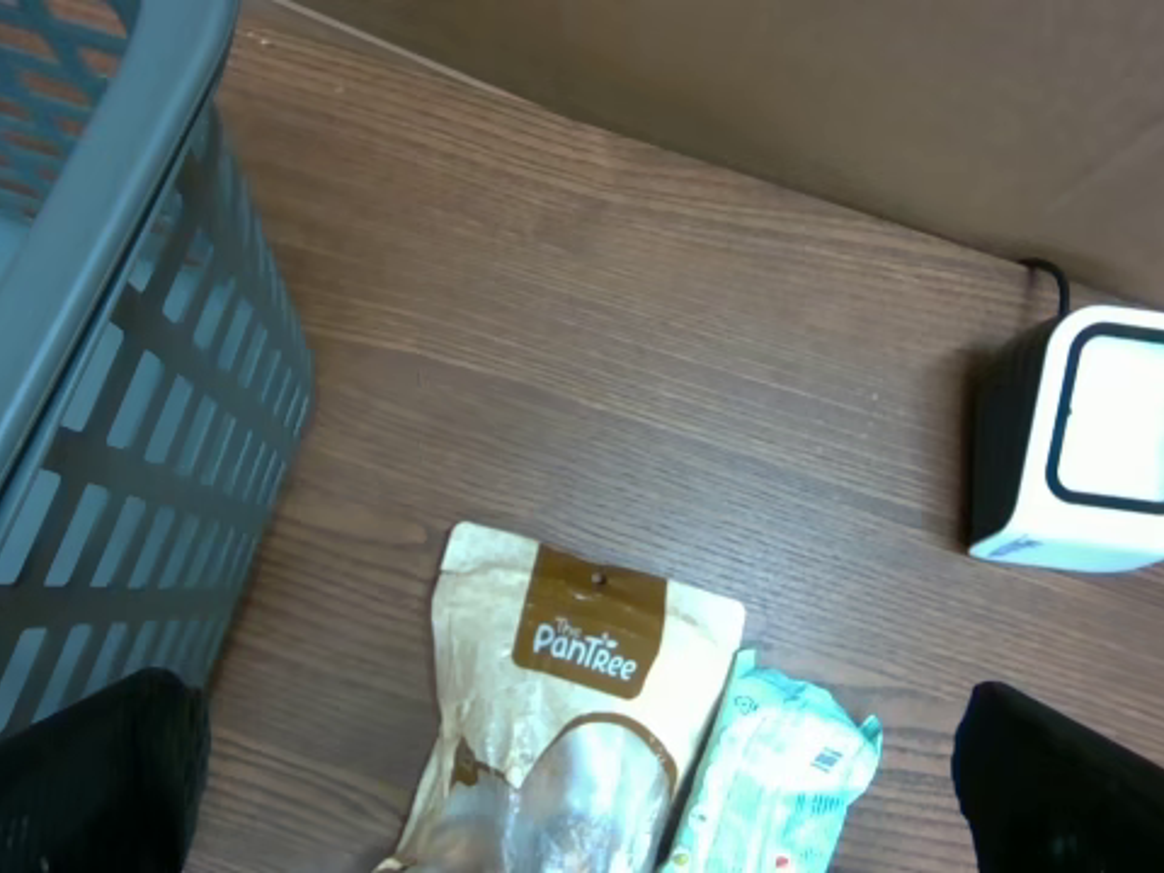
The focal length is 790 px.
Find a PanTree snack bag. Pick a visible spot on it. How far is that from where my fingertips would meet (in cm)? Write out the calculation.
Where the fingertips would meet: at (566, 717), depth: about 9.5 cm
PanTree snack bag: at (585, 646), depth: about 36.8 cm
Ahead = object depth - fingertip depth = 36.8 - 9.5 = 27.3 cm
Right of the fingertips: about 0.6 cm
Down from the fingertips: about 6.3 cm
Total distance = sqrt(ahead^2 + right^2 + down^2) = sqrt(27.3^2 + 0.6^2 + 6.3^2) = 28.0 cm
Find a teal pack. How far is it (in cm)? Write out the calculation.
Pixel: (791, 760)
Edge pixels: (702, 759), (846, 810)
Size in pixels = sqrt((846 - 702)^2 + (810 - 759)^2) = 153 px
Physical size: about 7.4 cm
Depth = focal length * physical size / size in pixels = 790 * 7.4 / 153 = 38.2 cm
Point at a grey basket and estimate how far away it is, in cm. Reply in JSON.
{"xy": [56, 364], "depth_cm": 14.9}
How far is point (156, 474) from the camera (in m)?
0.240
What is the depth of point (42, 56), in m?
0.280
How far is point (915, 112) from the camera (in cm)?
38.7
